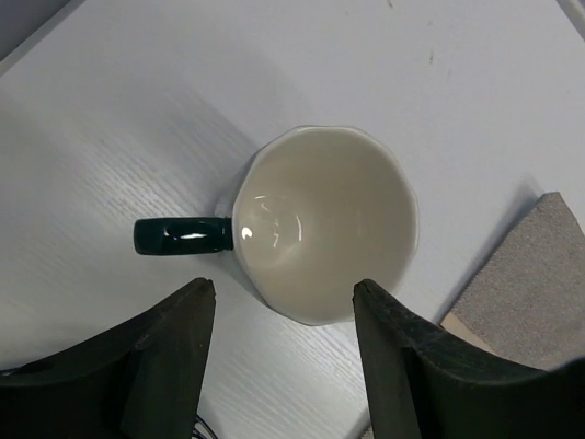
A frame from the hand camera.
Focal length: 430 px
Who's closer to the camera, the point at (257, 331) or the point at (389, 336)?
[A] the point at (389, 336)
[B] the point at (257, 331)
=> A
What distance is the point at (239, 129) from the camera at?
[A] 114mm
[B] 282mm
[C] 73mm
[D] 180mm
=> B
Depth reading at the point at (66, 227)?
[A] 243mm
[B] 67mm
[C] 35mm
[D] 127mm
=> A
